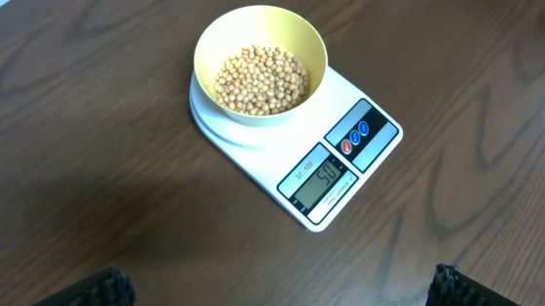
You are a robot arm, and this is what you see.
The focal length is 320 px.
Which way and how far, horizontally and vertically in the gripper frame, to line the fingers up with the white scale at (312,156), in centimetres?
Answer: Right: 3.0 centimetres, down: 5.1 centimetres
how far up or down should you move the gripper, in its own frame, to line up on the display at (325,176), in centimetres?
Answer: Down: 6.7 centimetres
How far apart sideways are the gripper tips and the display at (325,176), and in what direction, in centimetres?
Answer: Right: 4.2 centimetres
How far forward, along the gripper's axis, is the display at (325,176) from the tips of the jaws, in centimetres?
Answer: 21.4 centimetres
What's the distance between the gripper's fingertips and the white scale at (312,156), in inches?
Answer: 9.2 inches
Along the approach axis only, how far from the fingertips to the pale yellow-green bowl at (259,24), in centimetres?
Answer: 27.7 centimetres
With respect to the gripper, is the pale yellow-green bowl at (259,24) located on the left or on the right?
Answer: Left
